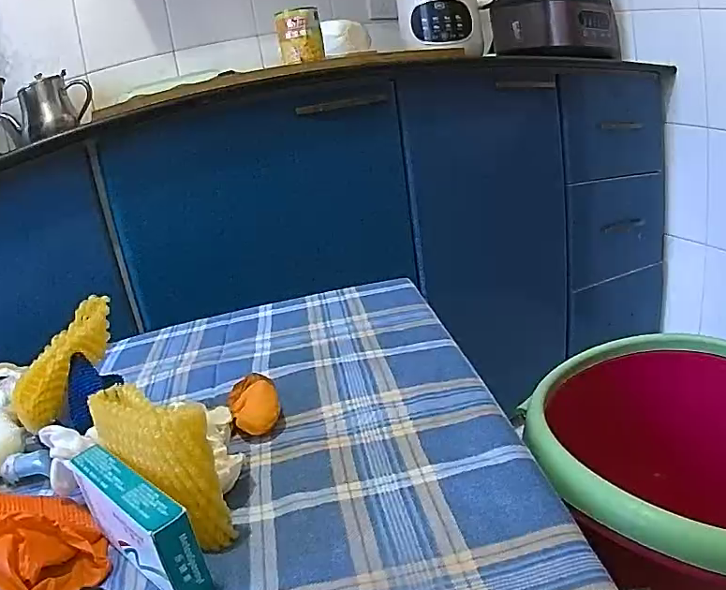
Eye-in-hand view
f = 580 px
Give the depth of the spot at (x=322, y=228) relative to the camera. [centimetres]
88.7
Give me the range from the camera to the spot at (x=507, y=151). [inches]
40.5
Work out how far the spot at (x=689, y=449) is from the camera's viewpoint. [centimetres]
42.8
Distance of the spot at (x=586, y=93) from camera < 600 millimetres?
No
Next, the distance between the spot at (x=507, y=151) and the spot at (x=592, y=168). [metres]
0.254
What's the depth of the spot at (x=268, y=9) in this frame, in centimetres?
125.3
